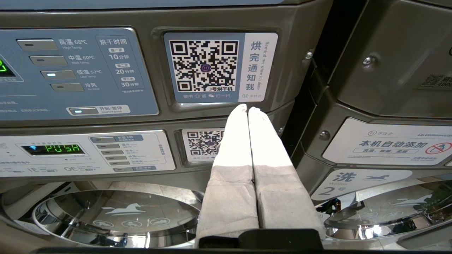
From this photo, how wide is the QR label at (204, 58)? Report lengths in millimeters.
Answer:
65 millimetres
